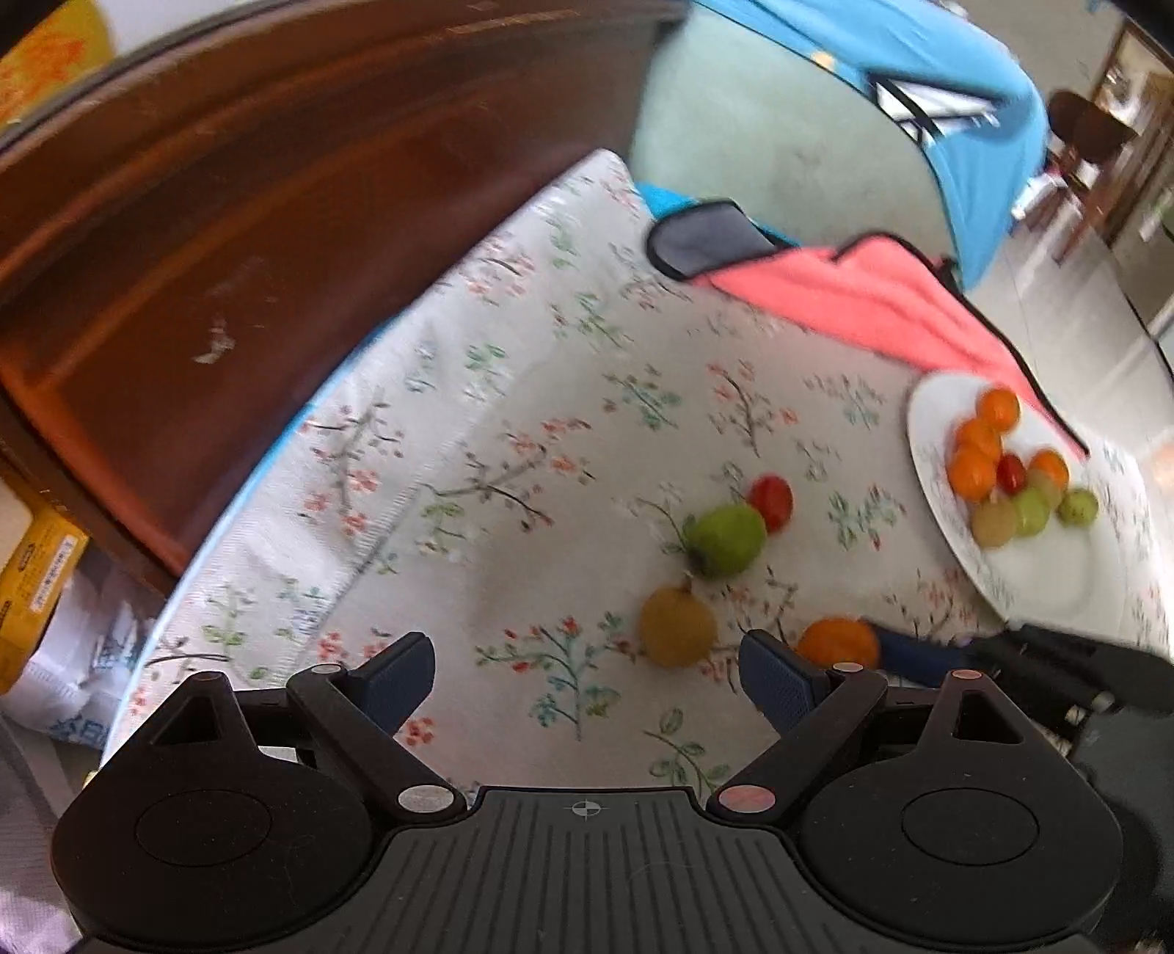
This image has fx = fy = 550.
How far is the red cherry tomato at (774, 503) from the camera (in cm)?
23.3
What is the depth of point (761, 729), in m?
0.187
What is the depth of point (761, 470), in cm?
24.6
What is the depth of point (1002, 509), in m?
0.227
